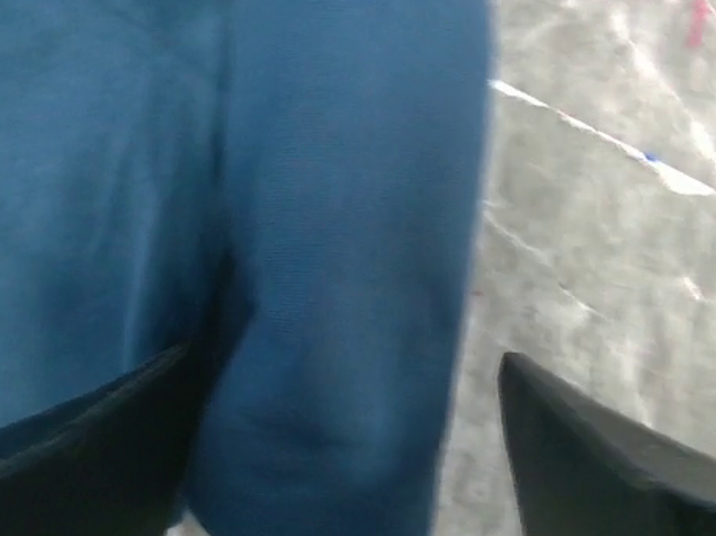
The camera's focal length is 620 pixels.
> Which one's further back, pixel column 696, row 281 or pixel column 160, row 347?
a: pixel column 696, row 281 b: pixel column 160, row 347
a
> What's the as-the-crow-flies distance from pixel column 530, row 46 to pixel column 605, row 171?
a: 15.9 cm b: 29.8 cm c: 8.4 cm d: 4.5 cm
d
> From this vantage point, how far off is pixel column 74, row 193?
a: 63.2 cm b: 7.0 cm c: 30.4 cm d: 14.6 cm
d
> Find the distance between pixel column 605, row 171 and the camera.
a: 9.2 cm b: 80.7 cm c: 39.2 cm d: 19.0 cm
d
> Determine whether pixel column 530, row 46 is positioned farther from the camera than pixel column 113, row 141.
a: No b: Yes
b
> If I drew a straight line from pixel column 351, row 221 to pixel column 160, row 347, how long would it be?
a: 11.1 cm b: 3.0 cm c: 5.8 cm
c
